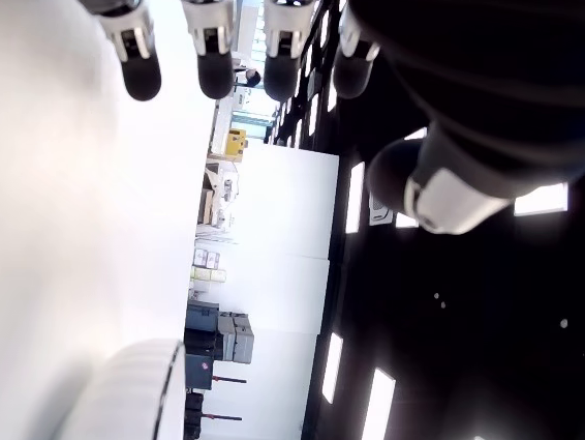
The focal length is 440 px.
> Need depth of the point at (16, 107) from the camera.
0.07 m
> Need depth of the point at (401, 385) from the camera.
2.94 m
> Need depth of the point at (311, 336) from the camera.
4.18 m
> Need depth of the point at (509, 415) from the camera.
1.95 m
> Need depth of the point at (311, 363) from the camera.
4.16 m
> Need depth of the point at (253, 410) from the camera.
4.00 m
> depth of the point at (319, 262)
4.20 m
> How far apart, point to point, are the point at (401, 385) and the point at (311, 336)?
1.39 m
